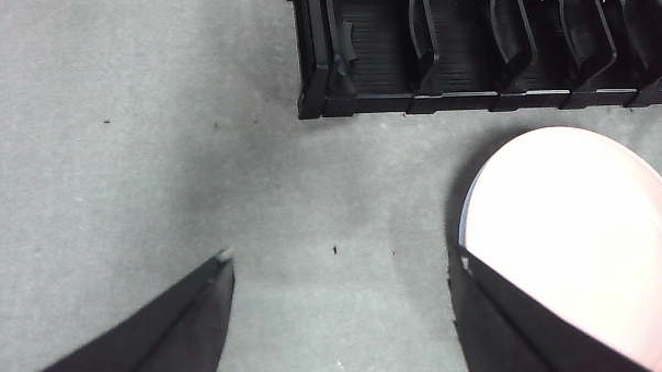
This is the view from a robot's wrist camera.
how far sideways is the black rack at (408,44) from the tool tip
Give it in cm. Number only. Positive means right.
5.2
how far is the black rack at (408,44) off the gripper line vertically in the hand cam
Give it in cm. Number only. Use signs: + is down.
-0.5
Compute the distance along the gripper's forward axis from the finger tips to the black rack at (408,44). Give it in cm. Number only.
30.1
